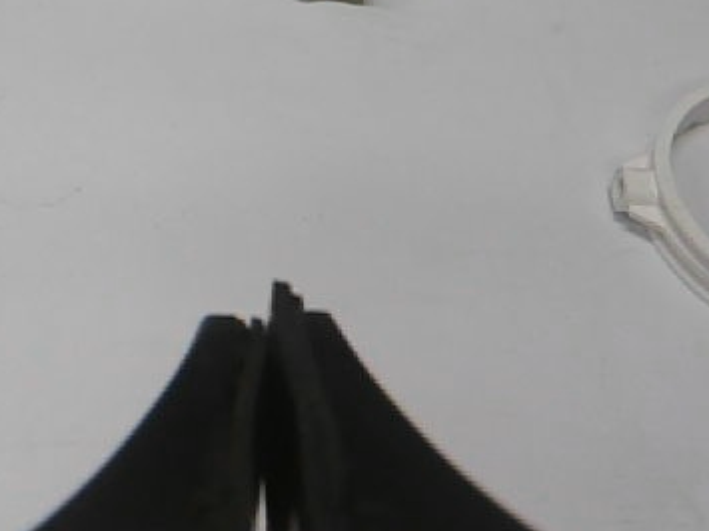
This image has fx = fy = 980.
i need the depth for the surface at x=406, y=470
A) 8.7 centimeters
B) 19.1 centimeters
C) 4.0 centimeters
A)
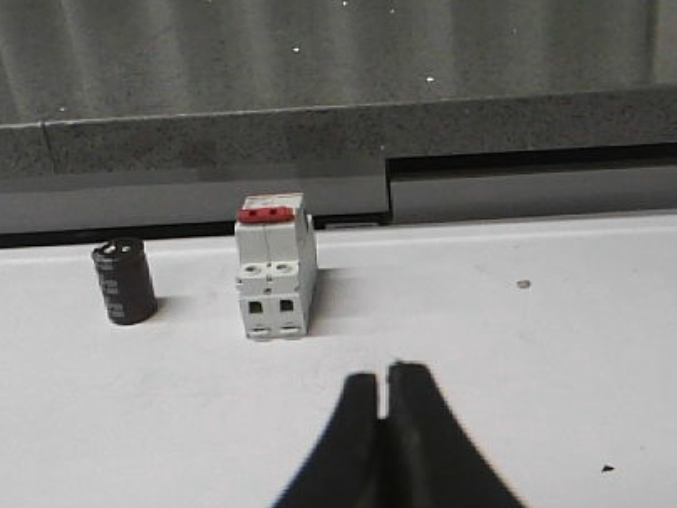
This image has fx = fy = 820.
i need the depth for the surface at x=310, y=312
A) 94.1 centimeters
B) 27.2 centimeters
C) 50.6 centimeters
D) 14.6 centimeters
C)
